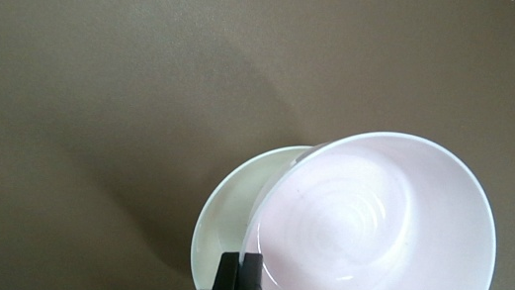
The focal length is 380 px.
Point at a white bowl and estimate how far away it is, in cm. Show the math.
Position in the image: (227, 216)
Endpoints: (192, 271), (275, 149)
Size in the image = √((275 - 192)² + (271 - 149)²) = 148 px
Real size ≈ 9.1 cm
Depth = focal length · real size / size in the image = 380 · 9.1 / 148 = 23.4 cm
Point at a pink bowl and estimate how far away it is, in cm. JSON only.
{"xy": [381, 236], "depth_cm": 20.2}
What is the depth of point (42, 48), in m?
0.223
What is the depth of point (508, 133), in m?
0.286
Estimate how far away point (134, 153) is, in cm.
23.7
